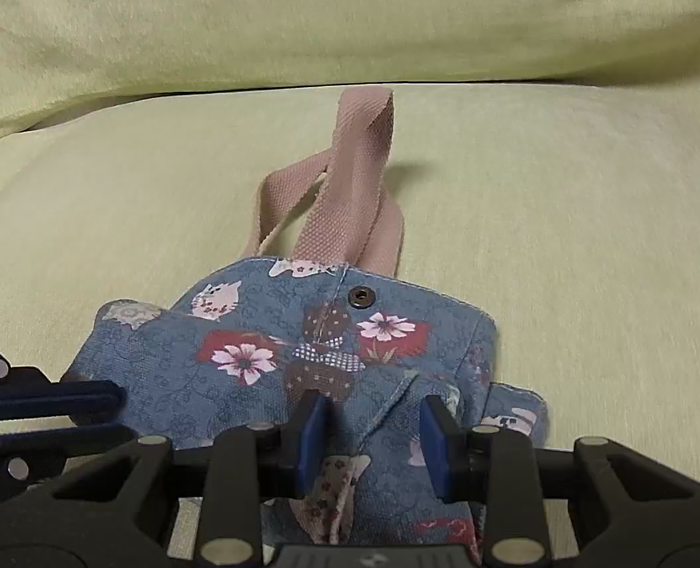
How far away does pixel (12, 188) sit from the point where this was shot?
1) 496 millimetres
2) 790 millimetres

1

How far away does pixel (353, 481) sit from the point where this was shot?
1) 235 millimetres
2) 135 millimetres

2

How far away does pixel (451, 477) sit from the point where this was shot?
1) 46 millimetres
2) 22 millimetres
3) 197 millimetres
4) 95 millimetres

4

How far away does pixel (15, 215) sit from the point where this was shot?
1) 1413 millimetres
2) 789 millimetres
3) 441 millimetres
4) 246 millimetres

3

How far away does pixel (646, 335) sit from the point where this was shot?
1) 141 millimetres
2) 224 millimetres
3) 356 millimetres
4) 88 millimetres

2

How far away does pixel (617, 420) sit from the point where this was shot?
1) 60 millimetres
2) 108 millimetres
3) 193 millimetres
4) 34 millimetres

3

